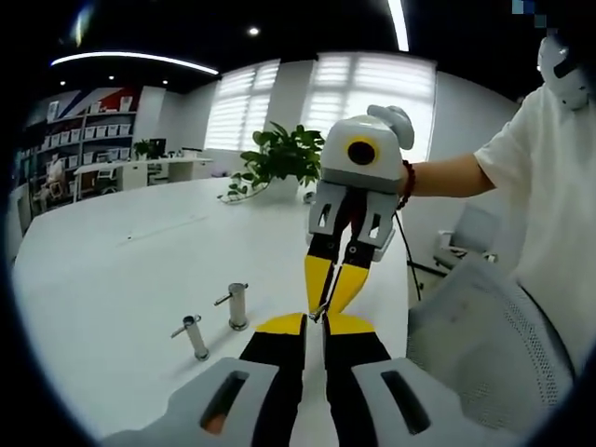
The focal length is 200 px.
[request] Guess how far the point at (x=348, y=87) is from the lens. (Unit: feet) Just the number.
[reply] 6.8
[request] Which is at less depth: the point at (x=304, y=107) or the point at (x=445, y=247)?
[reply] point at (x=445, y=247)
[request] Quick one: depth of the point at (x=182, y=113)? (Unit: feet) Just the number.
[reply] 12.0
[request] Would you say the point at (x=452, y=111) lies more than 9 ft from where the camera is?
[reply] no
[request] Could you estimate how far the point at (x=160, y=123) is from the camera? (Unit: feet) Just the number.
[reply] 10.7
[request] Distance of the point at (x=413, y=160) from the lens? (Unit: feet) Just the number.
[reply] 6.5
